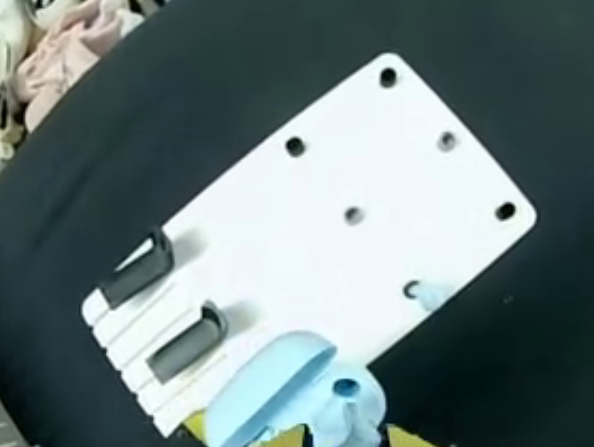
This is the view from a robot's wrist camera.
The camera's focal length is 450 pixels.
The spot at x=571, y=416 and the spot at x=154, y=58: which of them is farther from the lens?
My answer is the spot at x=154, y=58.
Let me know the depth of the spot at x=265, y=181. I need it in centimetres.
I'd estimate 30.1 cm.
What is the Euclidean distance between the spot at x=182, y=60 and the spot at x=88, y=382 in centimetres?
About 26.4 cm.
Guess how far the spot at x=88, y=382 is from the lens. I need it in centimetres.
Close to 31.2 cm.
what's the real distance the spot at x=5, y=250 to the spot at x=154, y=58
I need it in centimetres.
Roughly 21.3 cm in a straight line.
